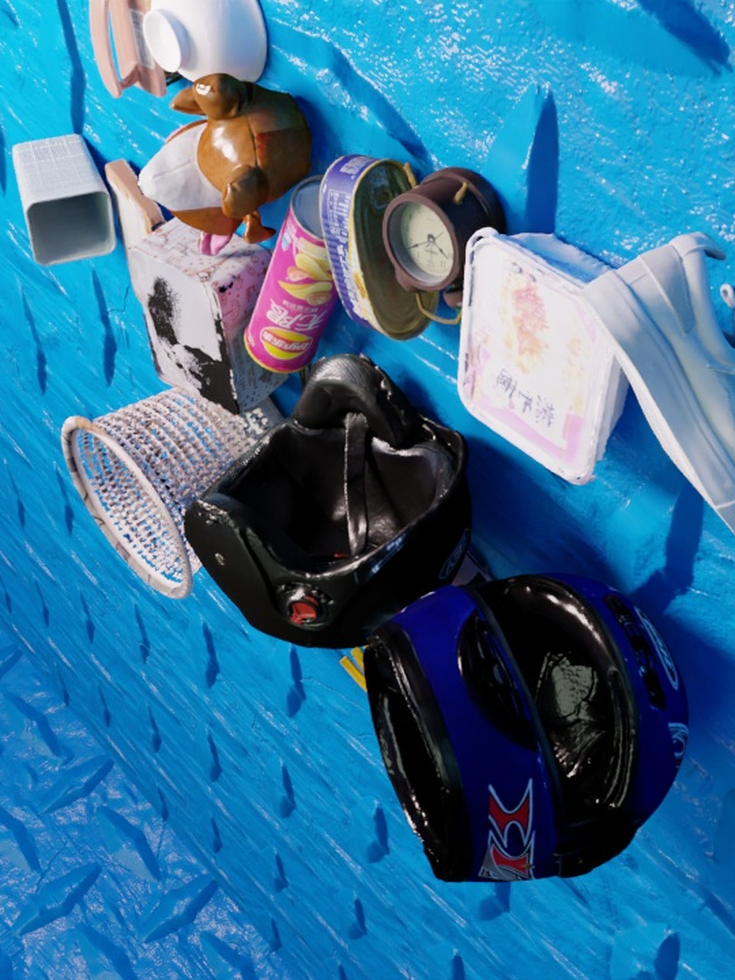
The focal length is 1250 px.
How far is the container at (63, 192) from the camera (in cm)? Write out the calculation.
Edges: (52, 137), (78, 260)
Actual span across the line of sight ≈ 13.6 cm
Span in the image = √((78 - 52)² + (260 - 137)²) = 126 px
Distance = focal length × actual span / span in the image = 1250 × 13.6 / 126 = 134.9 cm
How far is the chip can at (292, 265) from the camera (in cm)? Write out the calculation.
Edges: (319, 177), (257, 363)
Actual span across the line of sight ≈ 17.3 cm
Span in the image = √((319 - 257)² + (363 - 177)²) = 196 px
Distance = focal length × actual span / span in the image = 1250 × 17.3 / 196 = 110.3 cm
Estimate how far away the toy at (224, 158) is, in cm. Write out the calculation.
Edges: (266, 88), (201, 231)
Actual span across the line of sight ≈ 13.6 cm
Span in the image = √((266 - 201)² + (231 - 88)²) = 157 px
Distance = focal length × actual span / span in the image = 1250 × 13.6 / 157 = 108.3 cm
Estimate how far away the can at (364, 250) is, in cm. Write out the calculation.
Edges: (359, 154), (398, 341)
Actual span across the line of sight ≈ 15.0 cm
Span in the image = √((398 - 359)² + (341 - 154)²) = 191 px
Distance = focal length × actual span / span in the image = 1250 × 15.0 / 191 = 98.2 cm
